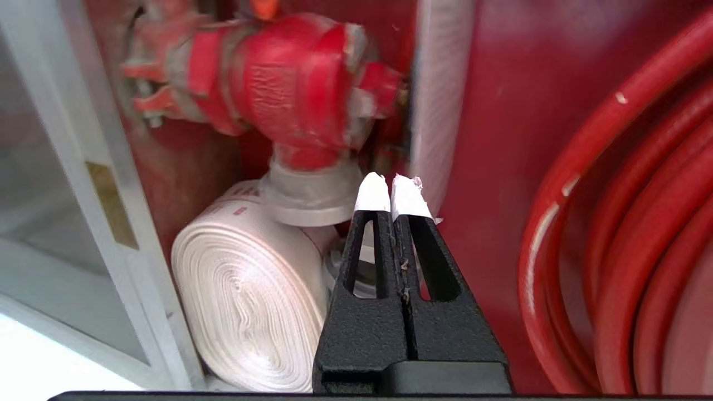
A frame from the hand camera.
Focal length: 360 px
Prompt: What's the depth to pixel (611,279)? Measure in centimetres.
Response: 23 cm

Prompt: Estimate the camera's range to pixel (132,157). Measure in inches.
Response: 13 in

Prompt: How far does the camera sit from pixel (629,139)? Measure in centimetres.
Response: 25 cm

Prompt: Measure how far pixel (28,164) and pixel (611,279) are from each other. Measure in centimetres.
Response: 51 cm

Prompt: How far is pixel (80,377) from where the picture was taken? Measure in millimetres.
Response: 570 mm

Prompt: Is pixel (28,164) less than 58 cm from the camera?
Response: Yep

